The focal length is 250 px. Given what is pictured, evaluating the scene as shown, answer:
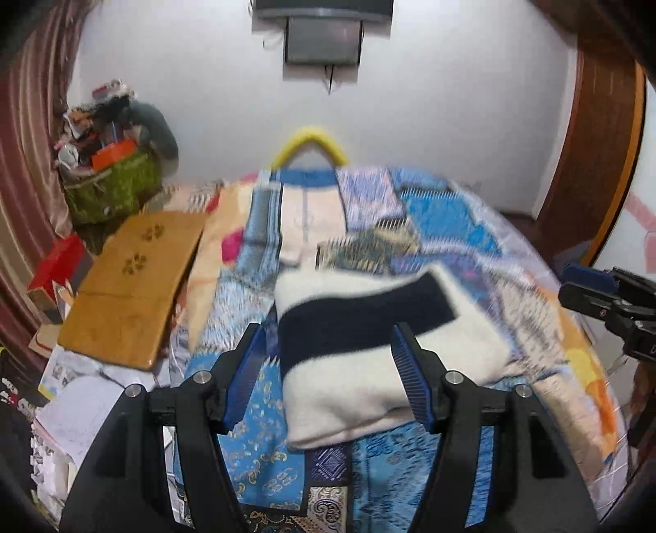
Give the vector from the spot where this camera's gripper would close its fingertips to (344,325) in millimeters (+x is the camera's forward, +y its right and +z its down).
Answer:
(134, 17, 31)

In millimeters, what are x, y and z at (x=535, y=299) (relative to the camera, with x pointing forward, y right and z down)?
(435, 481, 82)

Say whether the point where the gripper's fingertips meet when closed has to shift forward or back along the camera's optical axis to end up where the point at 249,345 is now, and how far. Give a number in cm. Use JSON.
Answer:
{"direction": "back", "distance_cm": 3.3}

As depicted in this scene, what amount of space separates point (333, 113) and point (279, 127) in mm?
325

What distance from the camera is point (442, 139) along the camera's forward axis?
141.2 centimetres

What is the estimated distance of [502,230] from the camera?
26.22 inches

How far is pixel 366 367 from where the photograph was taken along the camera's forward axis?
0.207m

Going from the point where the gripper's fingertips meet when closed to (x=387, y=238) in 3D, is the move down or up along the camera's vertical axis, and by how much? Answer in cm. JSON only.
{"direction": "up", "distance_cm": 9.6}

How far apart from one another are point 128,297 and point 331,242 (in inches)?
19.95

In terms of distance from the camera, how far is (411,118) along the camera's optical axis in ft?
4.316

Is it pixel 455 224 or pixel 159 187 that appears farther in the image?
pixel 159 187

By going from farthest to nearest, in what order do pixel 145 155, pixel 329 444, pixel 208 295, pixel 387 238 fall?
1. pixel 145 155
2. pixel 387 238
3. pixel 208 295
4. pixel 329 444

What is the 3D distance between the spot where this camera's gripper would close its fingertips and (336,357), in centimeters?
10.7

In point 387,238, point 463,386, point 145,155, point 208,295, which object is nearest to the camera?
point 463,386

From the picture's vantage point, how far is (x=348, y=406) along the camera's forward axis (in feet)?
0.628

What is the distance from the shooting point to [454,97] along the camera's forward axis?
47.57 inches

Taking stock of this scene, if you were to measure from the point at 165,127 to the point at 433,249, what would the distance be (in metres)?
1.518

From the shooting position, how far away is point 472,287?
1.293 ft

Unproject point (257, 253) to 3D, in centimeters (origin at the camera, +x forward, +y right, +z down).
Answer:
(52.9, -15.4, -2.4)

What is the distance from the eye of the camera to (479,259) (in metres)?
0.489

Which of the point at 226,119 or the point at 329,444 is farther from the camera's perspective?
the point at 226,119

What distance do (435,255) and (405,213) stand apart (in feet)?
0.606

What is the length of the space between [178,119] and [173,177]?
400 mm

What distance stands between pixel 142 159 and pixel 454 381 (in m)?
1.652

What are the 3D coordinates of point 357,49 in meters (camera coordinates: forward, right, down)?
(0.963, 0.150, -1.132)

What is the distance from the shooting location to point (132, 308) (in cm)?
41.4

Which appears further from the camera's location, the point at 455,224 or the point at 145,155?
the point at 145,155
